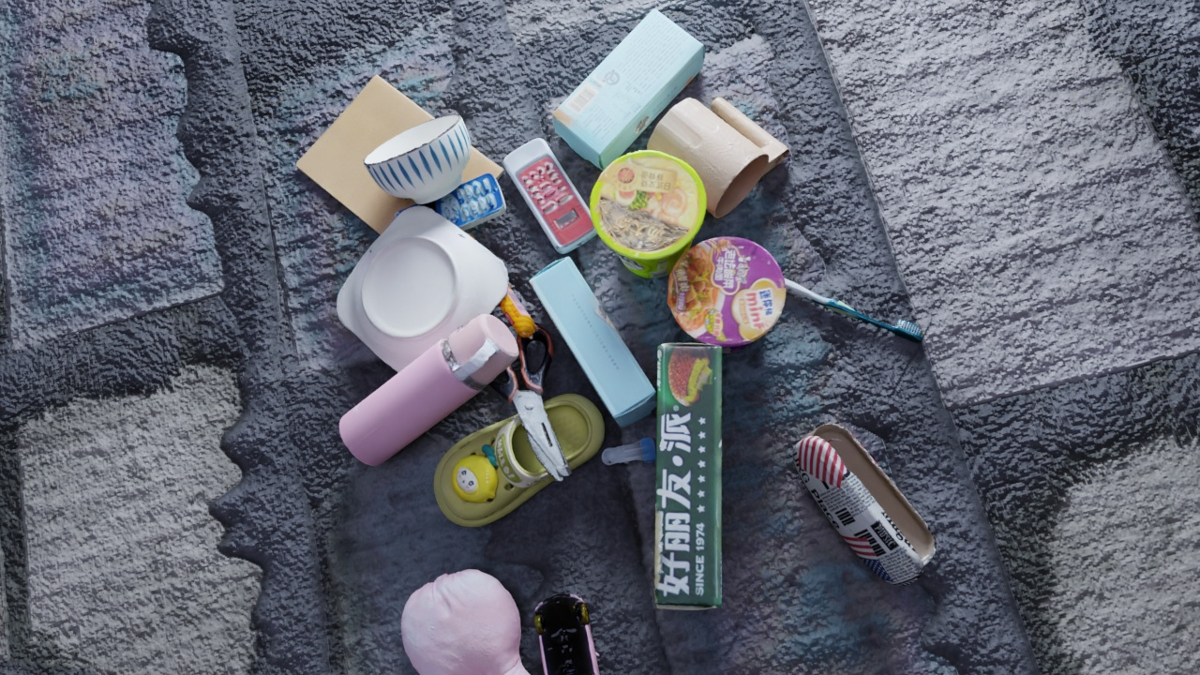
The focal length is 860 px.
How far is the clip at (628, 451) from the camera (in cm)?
88.5
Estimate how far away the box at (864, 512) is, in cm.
81.3
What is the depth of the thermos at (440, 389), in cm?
86.3
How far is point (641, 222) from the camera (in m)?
0.827
